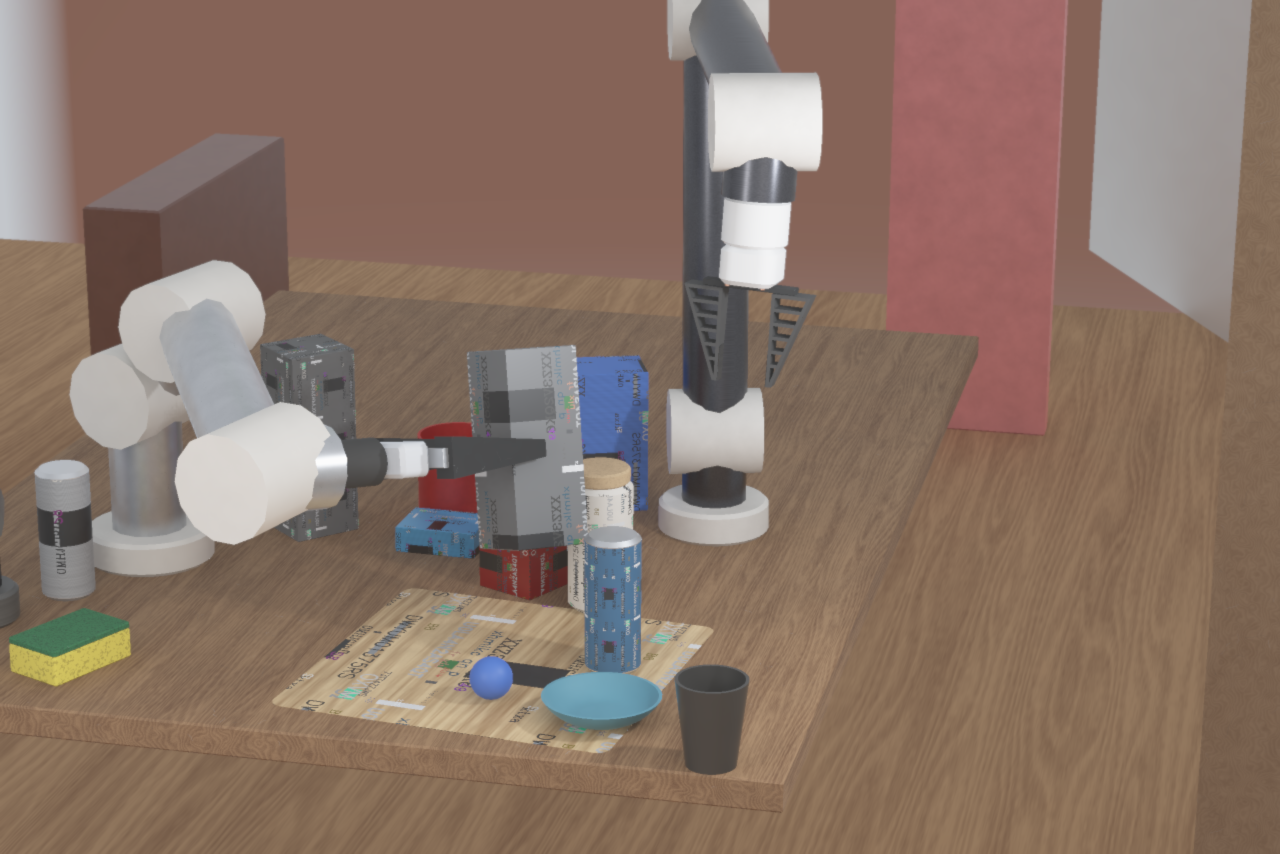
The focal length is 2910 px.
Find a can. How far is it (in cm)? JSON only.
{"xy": [65, 530], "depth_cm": 288.1}
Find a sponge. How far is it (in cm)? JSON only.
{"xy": [69, 646], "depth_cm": 270.1}
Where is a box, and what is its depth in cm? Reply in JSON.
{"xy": [439, 533], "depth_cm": 303.0}
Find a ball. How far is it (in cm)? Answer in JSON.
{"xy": [491, 678], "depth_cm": 265.1}
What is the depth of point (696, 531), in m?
3.063
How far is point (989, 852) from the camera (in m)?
4.292
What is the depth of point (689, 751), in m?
2.520
